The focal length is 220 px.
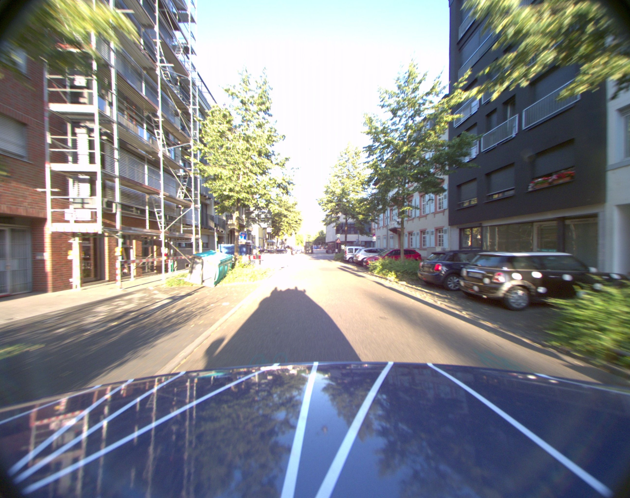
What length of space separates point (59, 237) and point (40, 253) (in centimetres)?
75

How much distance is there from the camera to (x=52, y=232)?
288 inches

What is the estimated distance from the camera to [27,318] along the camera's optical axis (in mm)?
5550

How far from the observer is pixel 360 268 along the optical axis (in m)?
18.3

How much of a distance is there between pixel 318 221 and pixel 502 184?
17246 millimetres

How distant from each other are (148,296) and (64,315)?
2.27 metres

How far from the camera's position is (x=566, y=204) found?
9150 millimetres

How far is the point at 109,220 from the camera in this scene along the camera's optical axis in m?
10.2

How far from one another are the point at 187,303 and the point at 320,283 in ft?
18.3

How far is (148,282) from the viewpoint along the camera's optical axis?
10880mm

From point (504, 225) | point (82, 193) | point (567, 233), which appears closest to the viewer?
point (82, 193)

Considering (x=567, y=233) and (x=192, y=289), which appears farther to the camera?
(x=567, y=233)

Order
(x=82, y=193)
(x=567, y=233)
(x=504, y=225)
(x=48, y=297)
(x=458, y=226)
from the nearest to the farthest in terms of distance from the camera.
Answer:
(x=48, y=297) < (x=82, y=193) < (x=567, y=233) < (x=504, y=225) < (x=458, y=226)

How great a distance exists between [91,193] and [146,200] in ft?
7.74

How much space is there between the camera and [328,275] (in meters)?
13.4

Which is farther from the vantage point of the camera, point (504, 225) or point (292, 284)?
point (504, 225)

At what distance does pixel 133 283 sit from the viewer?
10.7 m

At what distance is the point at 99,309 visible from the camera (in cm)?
636

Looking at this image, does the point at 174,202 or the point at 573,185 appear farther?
the point at 174,202

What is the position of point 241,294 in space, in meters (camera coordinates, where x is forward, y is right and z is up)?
(8.32, -2.81, -1.61)

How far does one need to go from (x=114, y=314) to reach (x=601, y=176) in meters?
16.6

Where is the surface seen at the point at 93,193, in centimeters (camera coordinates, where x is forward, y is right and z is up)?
(872, -876, 226)

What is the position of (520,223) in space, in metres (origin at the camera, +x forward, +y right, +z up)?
(11.34, 10.46, 1.45)
